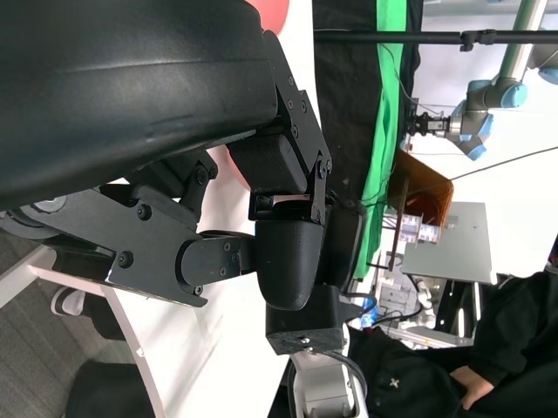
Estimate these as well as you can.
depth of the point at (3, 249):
0.75 metres
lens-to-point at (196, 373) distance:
0.39 metres
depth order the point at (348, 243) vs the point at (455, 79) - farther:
the point at (455, 79)
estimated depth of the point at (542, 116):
1.78 metres
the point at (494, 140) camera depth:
1.93 metres
